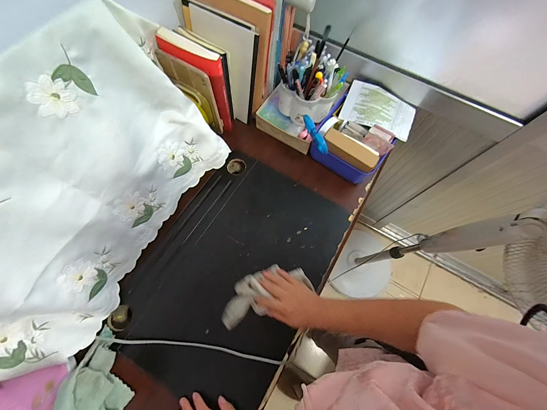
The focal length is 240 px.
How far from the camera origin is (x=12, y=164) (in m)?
0.36

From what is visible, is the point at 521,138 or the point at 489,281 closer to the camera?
the point at 521,138

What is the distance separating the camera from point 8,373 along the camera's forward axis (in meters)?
0.42

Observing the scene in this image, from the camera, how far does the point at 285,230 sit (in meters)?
0.61

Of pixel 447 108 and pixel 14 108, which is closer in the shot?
pixel 14 108

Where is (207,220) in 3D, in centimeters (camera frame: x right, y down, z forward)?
(-17.3, 4.1, 62.1)

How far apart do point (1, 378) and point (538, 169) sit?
1.32 meters

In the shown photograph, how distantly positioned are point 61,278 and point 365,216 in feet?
4.21

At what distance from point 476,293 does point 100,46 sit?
187.0 centimetres

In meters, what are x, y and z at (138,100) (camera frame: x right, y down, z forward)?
(-0.265, -0.204, 0.465)

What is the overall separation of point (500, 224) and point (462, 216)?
60.1 centimetres

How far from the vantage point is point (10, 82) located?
0.33 metres

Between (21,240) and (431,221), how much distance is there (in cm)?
139.4

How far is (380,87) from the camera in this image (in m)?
0.67

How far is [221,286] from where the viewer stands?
60.2cm

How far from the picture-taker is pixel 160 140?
51.8 cm

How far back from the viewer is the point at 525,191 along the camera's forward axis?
2.457 ft

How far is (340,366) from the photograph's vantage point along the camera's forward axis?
448mm

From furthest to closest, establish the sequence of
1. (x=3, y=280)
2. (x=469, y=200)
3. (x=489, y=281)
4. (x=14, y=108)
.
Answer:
(x=489, y=281) > (x=469, y=200) > (x=3, y=280) > (x=14, y=108)

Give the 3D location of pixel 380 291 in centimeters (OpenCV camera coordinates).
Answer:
(56.2, 45.5, 124.6)

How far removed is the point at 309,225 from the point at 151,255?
0.40 m

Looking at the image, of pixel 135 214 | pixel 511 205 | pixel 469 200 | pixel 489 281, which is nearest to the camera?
pixel 135 214
